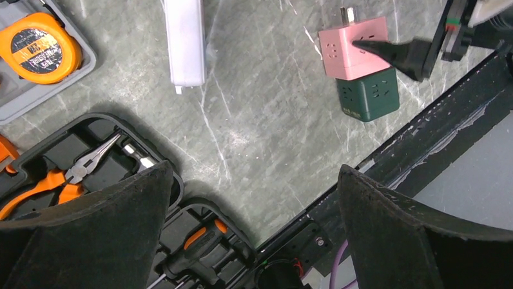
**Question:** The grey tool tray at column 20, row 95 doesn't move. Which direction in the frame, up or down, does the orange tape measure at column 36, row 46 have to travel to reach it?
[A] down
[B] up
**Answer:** A

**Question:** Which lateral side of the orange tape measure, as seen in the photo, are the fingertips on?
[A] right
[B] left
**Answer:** A

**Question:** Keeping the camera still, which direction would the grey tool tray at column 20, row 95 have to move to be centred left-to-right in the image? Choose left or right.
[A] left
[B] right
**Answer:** B

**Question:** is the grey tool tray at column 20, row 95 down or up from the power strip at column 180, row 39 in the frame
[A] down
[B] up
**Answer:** A

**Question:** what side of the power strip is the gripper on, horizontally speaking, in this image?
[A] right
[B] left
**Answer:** A

